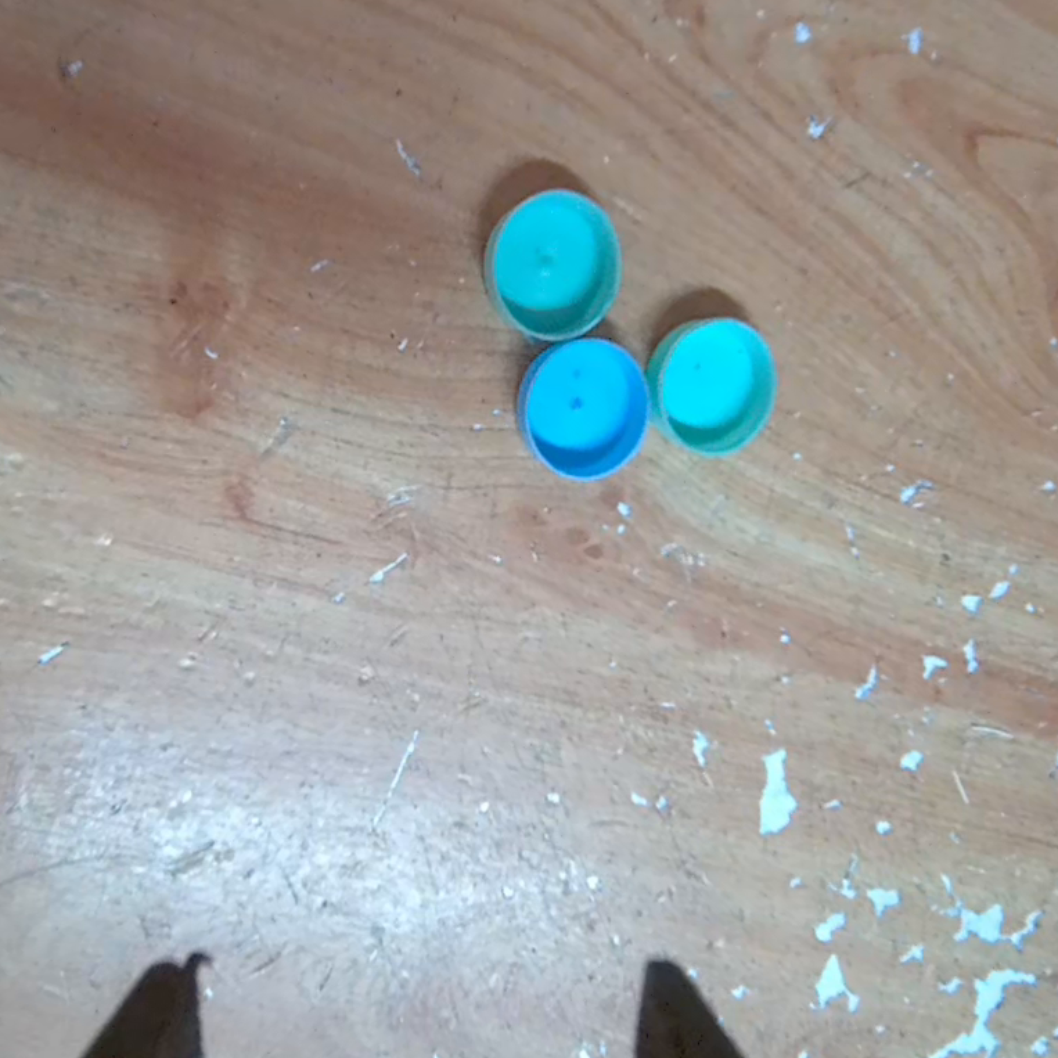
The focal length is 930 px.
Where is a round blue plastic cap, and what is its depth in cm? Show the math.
Pixel: (580, 389)
Edge pixels: (519, 409), (648, 409)
Apparent span = 648 - 519 = 129 px
Physical span ≈ 2.7 cm
Depth = focal length × physical span / apparent span = 930 × 2.7 / 129 = 19.5 cm
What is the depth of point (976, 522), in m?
0.22
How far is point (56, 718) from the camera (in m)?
0.18
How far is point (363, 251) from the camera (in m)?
0.18
